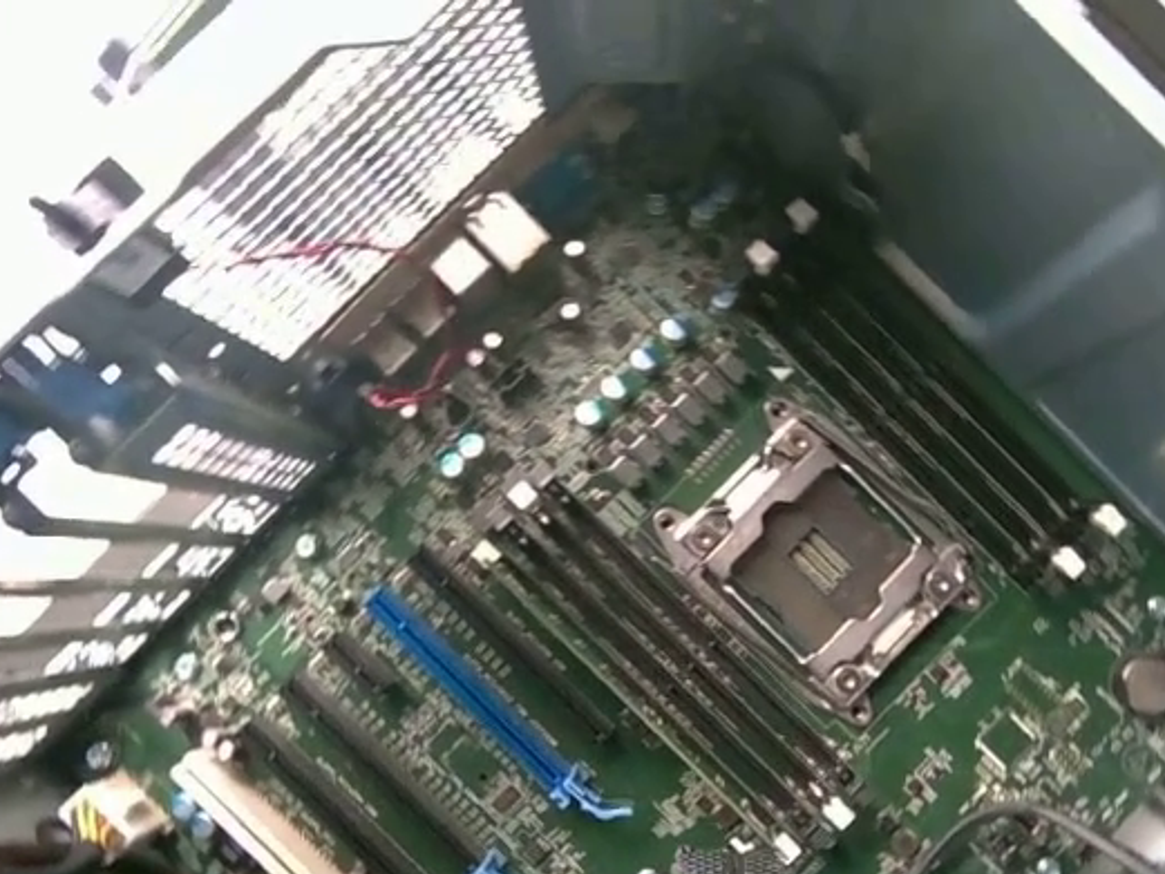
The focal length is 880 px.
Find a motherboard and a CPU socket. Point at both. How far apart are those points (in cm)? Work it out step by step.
Motherboard: at (714, 564), depth ≈ 30.3 cm
CPU socket: at (803, 546), depth ≈ 31.2 cm
Gap in the image plane ≈ 3.3 cm
Depth gap = 31.2 - 30.3 = 0.9 cm
Total distance = sqrt(gap in the image plane^2 + depth gap^2) = sqrt(3.3^2 + 0.9^2) = 3.4 cm
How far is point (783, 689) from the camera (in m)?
0.311
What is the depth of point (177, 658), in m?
0.306
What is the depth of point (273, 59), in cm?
16.1
